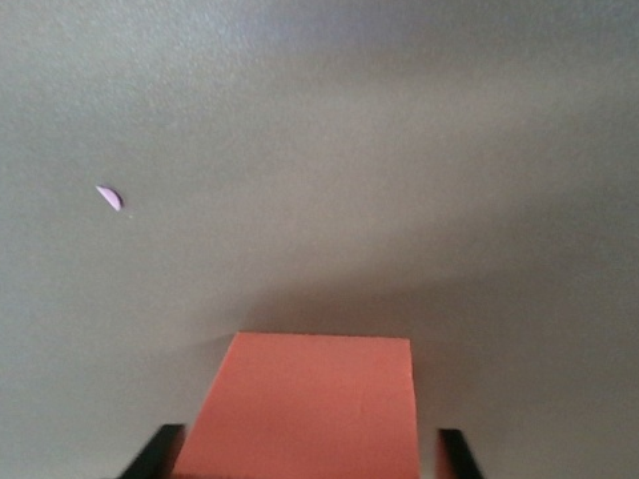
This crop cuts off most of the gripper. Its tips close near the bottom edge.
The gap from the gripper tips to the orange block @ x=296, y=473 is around 0.056 m.
